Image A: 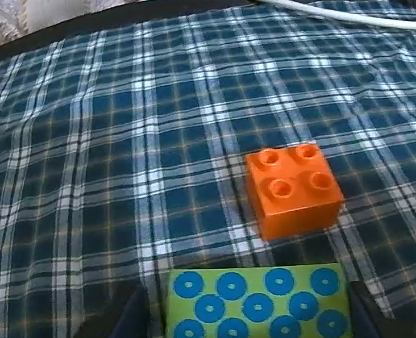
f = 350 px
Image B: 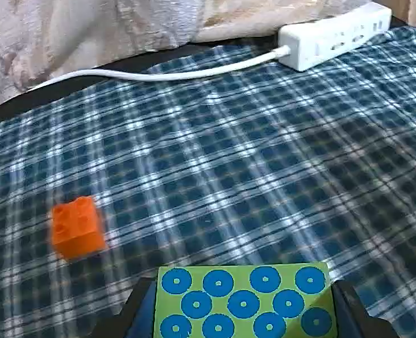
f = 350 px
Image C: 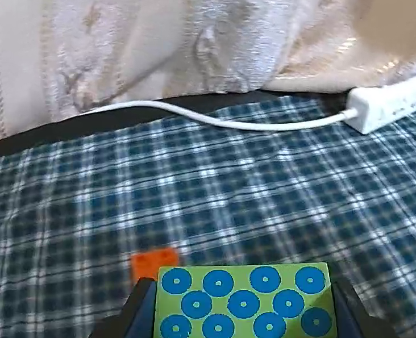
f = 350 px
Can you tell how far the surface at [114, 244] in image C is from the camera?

26.2 centimeters

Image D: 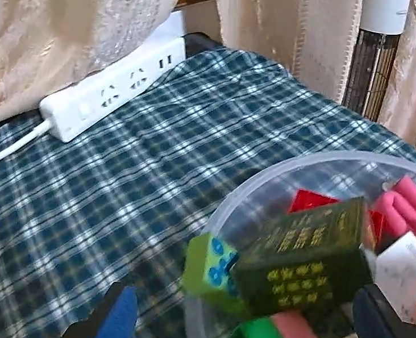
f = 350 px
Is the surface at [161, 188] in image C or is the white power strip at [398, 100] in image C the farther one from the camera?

the white power strip at [398, 100] in image C

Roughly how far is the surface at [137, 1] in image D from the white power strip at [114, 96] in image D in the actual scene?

10.7 centimeters

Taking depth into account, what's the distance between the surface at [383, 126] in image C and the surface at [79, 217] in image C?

33.5 centimeters

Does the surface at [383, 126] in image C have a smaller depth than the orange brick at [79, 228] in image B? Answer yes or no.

no

